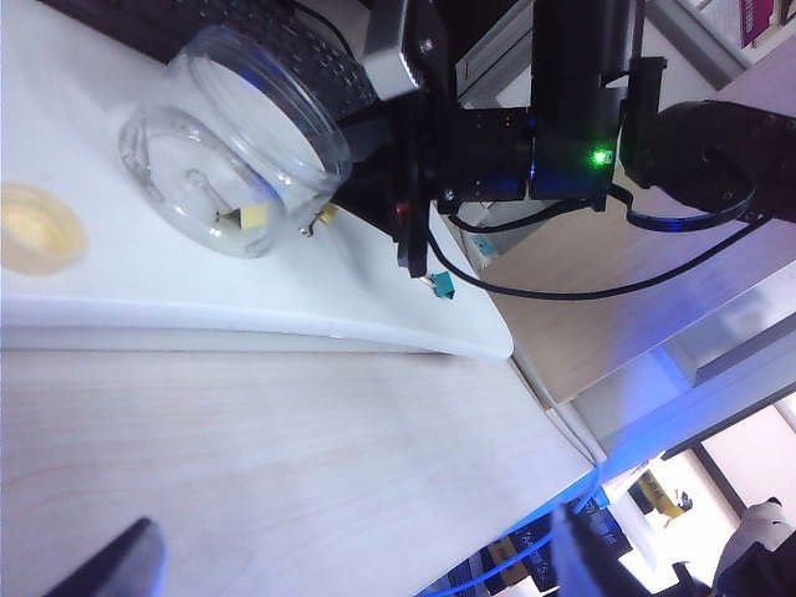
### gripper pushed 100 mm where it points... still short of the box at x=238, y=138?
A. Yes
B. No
A.

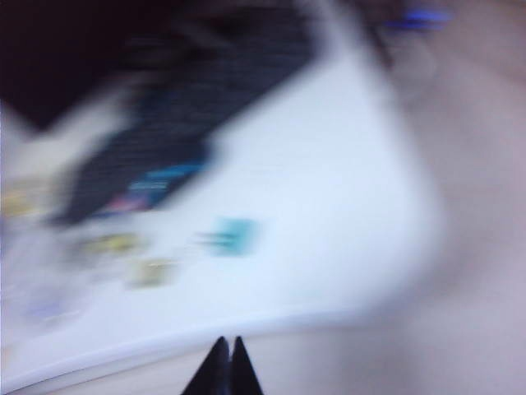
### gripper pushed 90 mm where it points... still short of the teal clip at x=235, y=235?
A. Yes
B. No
A.

